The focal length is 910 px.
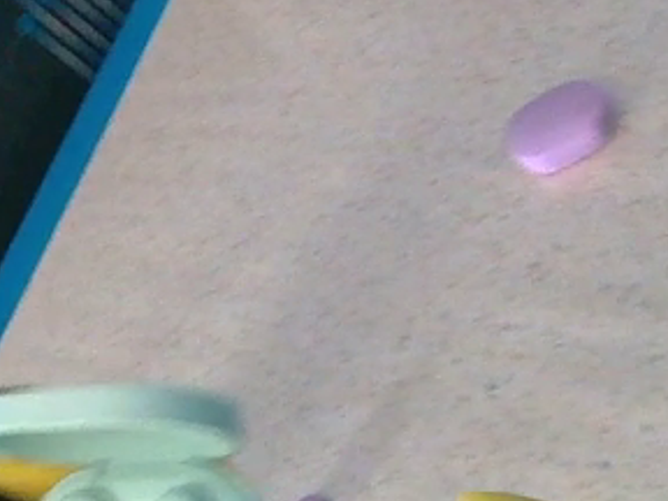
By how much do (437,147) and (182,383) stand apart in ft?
0.779

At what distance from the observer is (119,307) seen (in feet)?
2.325

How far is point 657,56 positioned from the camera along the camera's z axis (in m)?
0.551

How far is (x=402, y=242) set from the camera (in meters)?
0.587

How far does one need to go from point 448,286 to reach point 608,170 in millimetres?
110

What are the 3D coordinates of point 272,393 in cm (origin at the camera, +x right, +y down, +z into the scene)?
(-4.0, 9.1, 58.6)

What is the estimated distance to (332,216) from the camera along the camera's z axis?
2.068 feet

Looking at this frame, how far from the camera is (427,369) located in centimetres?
53.5

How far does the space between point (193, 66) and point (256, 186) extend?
0.184 meters

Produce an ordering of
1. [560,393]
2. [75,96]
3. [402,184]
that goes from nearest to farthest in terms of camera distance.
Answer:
[560,393]
[402,184]
[75,96]

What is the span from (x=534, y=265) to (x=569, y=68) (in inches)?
5.29

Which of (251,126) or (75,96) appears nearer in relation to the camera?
(251,126)

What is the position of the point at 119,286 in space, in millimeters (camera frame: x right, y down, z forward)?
(-173, 29, 721)

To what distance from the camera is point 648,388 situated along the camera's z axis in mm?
466

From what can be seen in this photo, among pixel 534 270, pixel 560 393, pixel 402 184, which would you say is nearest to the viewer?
pixel 560 393

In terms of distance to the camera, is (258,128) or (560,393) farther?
(258,128)

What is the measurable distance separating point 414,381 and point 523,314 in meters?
0.072

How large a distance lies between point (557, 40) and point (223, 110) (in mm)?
280

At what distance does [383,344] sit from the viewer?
0.559 metres

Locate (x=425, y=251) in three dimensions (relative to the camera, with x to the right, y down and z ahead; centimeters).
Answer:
(5.4, 0.0, 57.4)

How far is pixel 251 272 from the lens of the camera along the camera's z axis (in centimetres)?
64.7

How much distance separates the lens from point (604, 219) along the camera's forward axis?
520 millimetres

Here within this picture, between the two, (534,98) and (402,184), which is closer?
(534,98)
